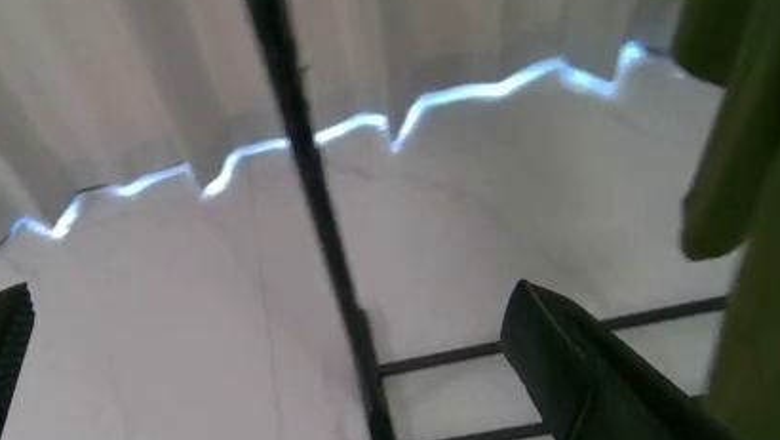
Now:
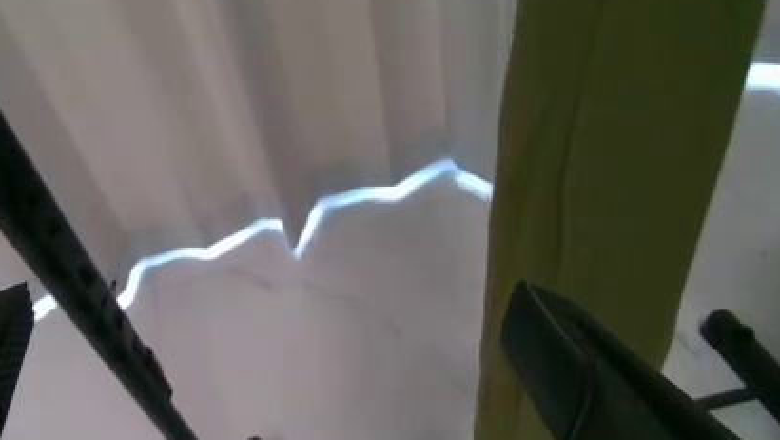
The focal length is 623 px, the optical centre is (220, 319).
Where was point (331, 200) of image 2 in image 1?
[432, 97]
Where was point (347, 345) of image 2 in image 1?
[446, 229]
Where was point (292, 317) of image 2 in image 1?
[390, 203]
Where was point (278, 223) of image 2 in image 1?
[380, 119]
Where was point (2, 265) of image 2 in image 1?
[111, 147]
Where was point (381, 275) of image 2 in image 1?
[482, 166]
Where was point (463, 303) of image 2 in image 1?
[567, 193]
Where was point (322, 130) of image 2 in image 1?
[433, 20]
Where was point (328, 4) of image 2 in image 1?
out of view
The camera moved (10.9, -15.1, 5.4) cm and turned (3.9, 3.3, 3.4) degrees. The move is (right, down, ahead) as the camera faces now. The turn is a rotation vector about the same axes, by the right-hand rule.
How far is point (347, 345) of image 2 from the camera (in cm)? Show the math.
Match in image 1: (446, 229)
Lens distortion: small
With the camera's turn undone = (446, 229) rotated by (-3.9, -3.3, -3.4) degrees = (400, 261)
Disparity in y = 261 - 345 = -84 px
Pixels from centre = 261 - 319 = -58 px
Depth = (focal length · move down - pixels from centre · move ahead) / disparity = (623 · (-15.1) - (-58) · 5.4) / (-84) = (-9407.3 - (-313.2)) / (-84) = -9094.1 / (-84) = 108.3 cm
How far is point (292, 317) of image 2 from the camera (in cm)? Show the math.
Match in image 1: (390, 203)
Lens distortion: small
With the camera's turn undone = (390, 203) rotated by (-3.9, -3.3, -3.4) degrees = (345, 239)
Disparity in y = 239 - 317 = -78 px
Pixels from centre = 239 - 319 = -80 px
Depth = (focal length · move down - pixels from centre · move ahead) / disparity = (623 · (-15.1) - (-80) · 5.4) / (-78) = (-9407.3 - (-432)) / (-78) = -8975.3 / (-78) = 115.1 cm
